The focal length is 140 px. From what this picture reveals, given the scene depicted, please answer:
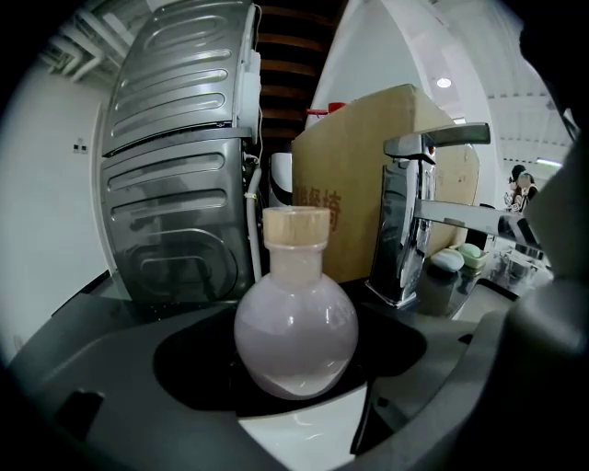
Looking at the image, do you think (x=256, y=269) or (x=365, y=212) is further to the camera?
(x=256, y=269)

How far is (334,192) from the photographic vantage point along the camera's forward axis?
0.958ft

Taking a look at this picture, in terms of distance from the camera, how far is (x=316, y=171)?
35.4cm

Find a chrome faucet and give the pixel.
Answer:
(409, 221)

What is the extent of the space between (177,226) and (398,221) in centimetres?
45.8

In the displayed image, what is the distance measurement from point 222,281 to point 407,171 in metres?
0.48

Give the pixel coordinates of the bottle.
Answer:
[294, 321]

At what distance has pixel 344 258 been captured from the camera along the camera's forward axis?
11.41 inches

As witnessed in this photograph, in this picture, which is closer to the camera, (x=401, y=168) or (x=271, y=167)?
(x=401, y=168)

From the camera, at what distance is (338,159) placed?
0.863ft

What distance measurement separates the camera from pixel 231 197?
332mm

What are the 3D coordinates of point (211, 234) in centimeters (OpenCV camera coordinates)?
(-22.4, -0.5, 34.3)

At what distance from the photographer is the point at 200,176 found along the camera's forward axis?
0.29 meters

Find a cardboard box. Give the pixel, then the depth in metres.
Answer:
[353,201], 0.242 metres

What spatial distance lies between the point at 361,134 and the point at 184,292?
0.61 meters

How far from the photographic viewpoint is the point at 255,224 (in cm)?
38.1

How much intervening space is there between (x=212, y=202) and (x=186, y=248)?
15.3 cm

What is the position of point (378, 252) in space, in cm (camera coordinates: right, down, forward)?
(9.0, 1.8, 13.4)

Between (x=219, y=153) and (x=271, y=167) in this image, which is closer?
(x=219, y=153)

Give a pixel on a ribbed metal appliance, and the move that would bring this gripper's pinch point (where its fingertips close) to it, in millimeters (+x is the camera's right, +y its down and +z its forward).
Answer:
[175, 165], offset (-311, -235, 157)

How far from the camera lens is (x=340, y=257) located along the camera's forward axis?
30.3 centimetres
